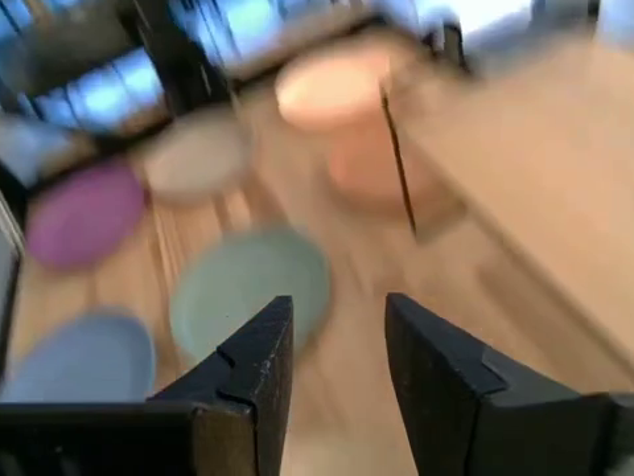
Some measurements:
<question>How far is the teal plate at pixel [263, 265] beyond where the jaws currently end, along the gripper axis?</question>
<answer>14.6 in</answer>
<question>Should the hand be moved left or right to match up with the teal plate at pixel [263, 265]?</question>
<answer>Left</answer>
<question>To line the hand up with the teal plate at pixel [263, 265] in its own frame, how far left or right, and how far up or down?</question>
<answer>Left: 2.1 in / down: 6.0 in</answer>
